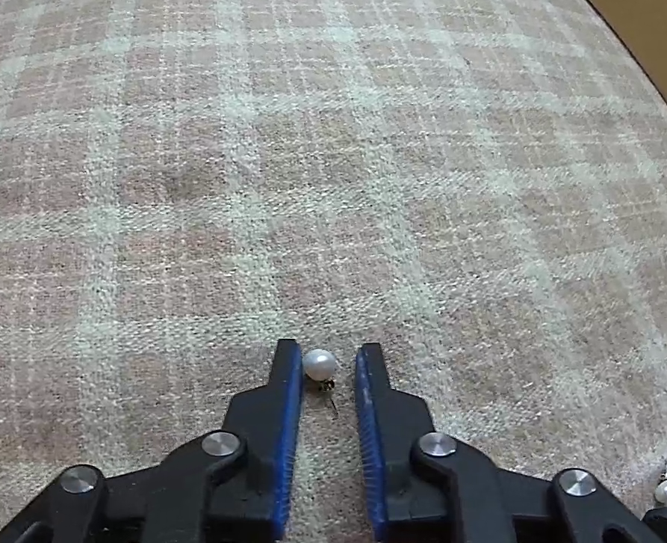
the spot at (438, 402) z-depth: 12.6 cm
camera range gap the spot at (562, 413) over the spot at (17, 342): 2.0 cm
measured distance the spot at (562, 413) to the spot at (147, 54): 19.8 cm
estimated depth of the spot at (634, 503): 12.0 cm
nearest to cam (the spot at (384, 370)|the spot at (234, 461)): the spot at (234, 461)
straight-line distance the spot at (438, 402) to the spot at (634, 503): 8.8 cm
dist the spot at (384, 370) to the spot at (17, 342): 10.3 cm
